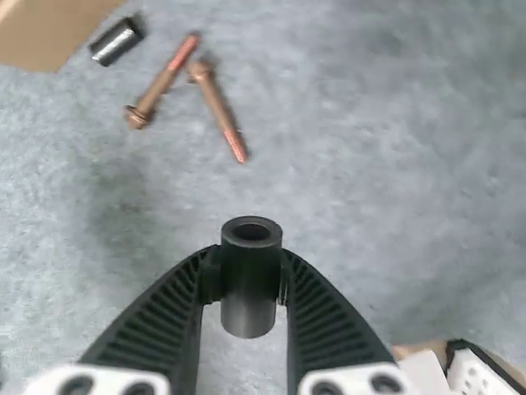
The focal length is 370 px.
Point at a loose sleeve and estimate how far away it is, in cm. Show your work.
Position in the image: (116, 42)
Opposite edges: (92, 59), (138, 24)
Size in the image = √((138 - 92)² + (59 - 24)²) = 58 px
True size ≈ 3.9 cm
Distance = focal length × true size / size in the image = 370 × 3.9 / 58 = 24.9 cm
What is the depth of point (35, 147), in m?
0.29
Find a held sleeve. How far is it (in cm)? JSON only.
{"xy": [248, 284], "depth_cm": 11.1}
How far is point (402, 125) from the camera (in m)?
0.24
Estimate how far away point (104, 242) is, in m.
0.30
